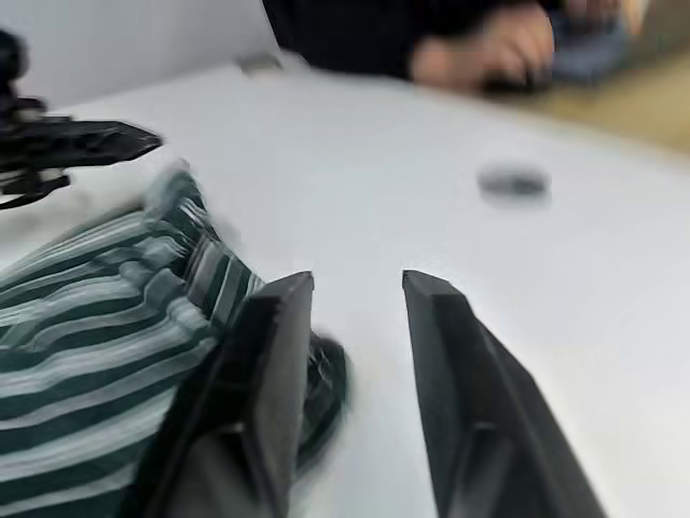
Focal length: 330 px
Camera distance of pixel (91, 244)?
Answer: 9.8 inches
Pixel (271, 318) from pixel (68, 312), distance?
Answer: 8.2 inches
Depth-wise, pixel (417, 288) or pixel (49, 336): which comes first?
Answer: pixel (417, 288)
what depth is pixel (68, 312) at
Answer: 8.0 inches
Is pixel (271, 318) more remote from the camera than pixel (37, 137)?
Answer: no
